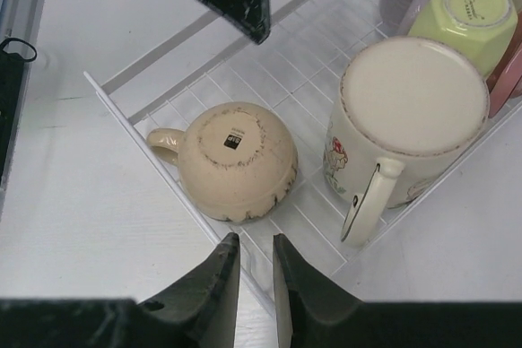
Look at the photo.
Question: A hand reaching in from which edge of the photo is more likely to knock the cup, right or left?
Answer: right

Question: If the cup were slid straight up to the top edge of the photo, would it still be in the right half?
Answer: yes

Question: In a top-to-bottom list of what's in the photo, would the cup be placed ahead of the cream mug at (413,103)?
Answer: yes

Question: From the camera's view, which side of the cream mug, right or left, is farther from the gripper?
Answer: right

